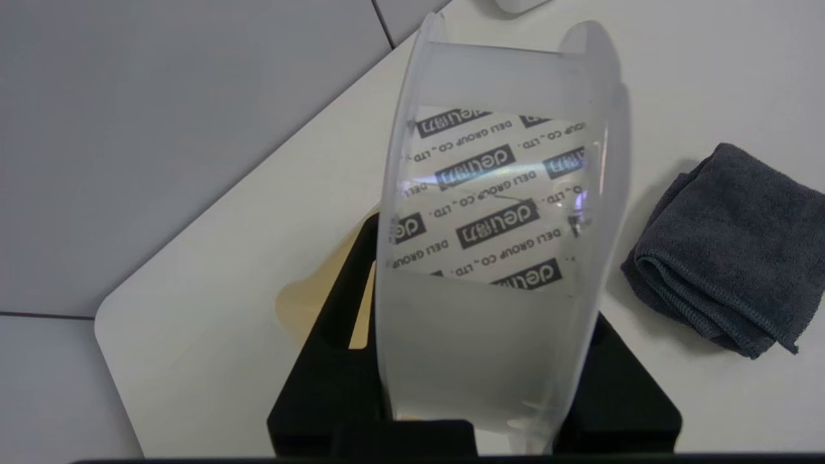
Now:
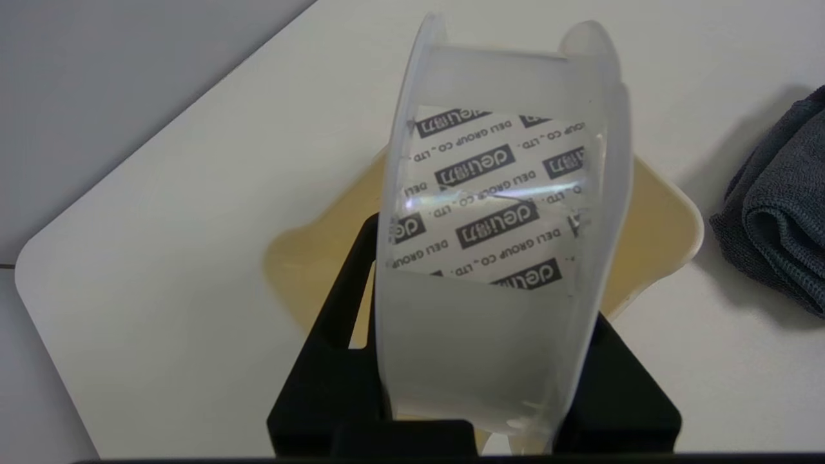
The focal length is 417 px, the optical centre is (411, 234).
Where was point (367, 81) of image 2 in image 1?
[363, 168]
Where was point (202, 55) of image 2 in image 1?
[241, 154]
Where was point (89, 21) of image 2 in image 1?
[165, 141]
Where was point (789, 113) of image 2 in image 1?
[674, 183]
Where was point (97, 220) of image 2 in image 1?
[157, 280]
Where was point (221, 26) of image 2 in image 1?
[255, 134]
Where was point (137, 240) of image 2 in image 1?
[187, 296]
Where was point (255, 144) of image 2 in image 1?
[279, 218]
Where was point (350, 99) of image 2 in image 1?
[350, 182]
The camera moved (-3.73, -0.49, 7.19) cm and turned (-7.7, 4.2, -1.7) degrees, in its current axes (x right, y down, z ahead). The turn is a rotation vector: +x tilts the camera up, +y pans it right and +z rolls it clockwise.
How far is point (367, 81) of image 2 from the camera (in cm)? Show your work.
Same point in image 1: (363, 168)
Lens distortion: small
Corrected for the turn = (363, 168) rotated by (7.7, -4.2, 1.7) degrees = (333, 106)
Parallax in x = 333 − 367 = -34 px
Pixels from centre = 333 − 411 = -78 px
Depth = (focal length × move right − pixels from centre × move ahead) / parallax = (417 × (-3.73) − (-78) × 7.19) / (-34) = (-1555.41 − (-560.82)) / (-34) = -994.59 / (-34) = 29.3 cm
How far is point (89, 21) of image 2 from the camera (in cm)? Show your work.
Same point in image 1: (165, 141)
Lens distortion: small
Corrected for the turn = (165, 141) rotated by (7.7, -4.2, 1.7) degrees = (114, 65)
Parallax in y = 65 − 21 = 44 px
Pixels from centre = 65 − 234 = -169 px
Depth = (focal length × move down − pixels from centre × move ahead) / parallax = (417 × (-0.49) − (-169) × 7.19) / 44 = (-204.33 − (-1215.11)) / 44 = 1010.78 / 44 = 23.0 cm
